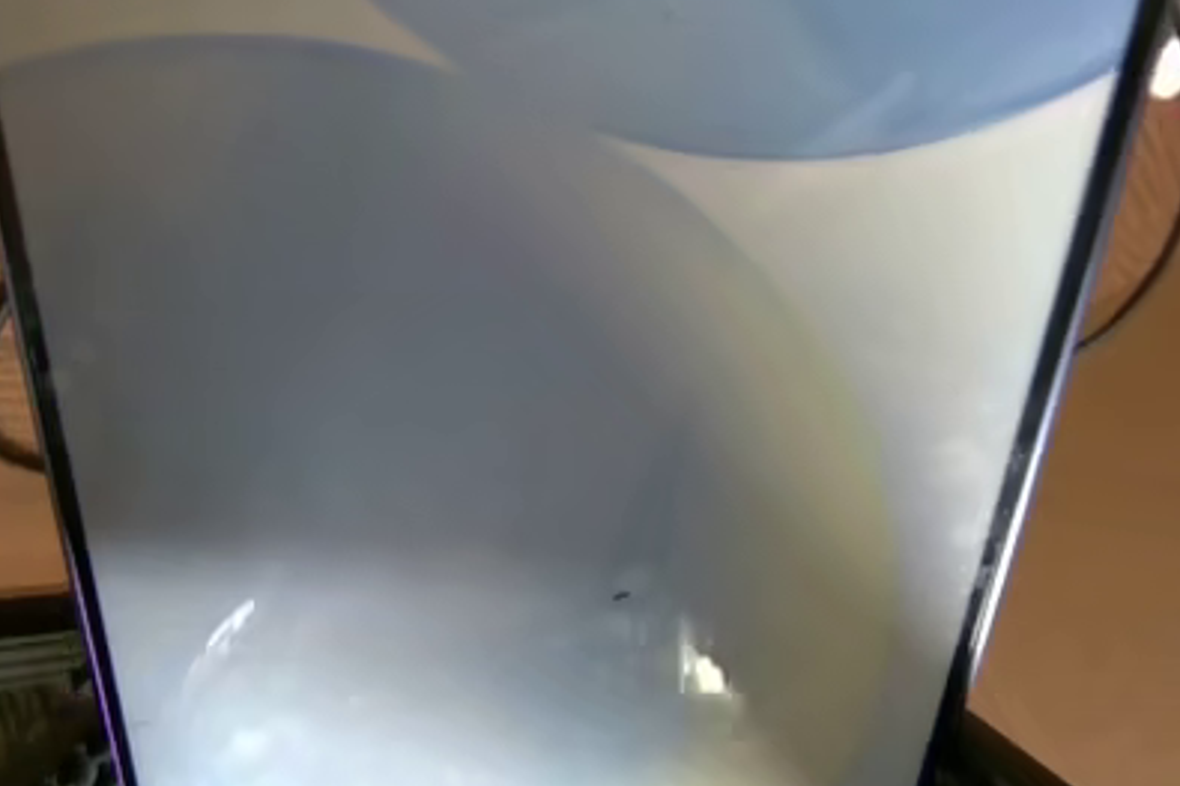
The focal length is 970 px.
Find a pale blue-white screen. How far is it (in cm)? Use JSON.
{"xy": [524, 419], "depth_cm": 7.3}
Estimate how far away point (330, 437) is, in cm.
7.3
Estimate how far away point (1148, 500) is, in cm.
74.8
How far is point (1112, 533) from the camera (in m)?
0.762
